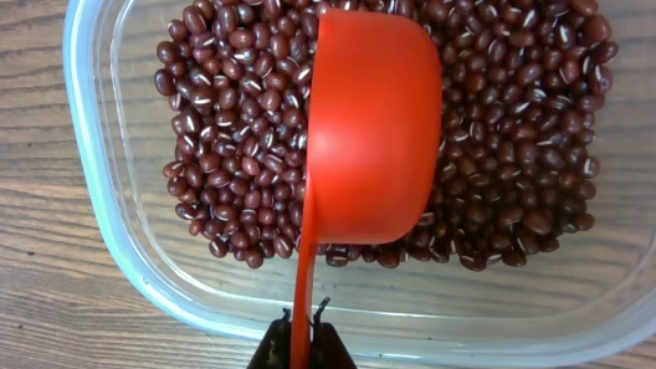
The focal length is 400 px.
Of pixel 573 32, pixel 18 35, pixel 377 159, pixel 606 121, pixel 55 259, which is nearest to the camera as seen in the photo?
pixel 377 159

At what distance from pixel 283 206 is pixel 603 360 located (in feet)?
0.539

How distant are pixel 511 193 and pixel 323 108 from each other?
0.077 meters

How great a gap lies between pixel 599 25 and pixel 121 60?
0.179m

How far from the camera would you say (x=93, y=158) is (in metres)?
0.109

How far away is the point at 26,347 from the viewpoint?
0.245 meters

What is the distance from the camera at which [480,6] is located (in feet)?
0.415

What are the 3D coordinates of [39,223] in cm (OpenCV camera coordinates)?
(-15.8, 2.1, 21.3)

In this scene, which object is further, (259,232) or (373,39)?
(259,232)

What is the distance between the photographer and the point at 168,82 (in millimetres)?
128

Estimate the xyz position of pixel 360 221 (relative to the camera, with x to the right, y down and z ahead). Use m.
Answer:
(0.008, 0.009, 0.098)

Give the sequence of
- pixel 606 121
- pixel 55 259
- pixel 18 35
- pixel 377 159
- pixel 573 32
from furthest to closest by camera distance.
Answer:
pixel 55 259
pixel 18 35
pixel 606 121
pixel 573 32
pixel 377 159

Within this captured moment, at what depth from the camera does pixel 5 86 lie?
191 mm

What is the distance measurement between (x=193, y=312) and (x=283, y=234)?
0.128 feet

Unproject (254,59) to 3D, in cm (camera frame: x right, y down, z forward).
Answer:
(-2.3, -3.9, 12.5)

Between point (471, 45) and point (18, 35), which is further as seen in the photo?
point (18, 35)

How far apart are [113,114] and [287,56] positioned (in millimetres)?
108

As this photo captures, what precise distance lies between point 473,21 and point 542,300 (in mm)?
125

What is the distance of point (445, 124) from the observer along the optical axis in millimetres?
140

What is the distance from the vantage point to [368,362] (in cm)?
20.6

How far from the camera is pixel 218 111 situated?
131 millimetres

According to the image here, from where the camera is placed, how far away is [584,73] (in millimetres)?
121

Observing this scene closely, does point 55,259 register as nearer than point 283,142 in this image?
No
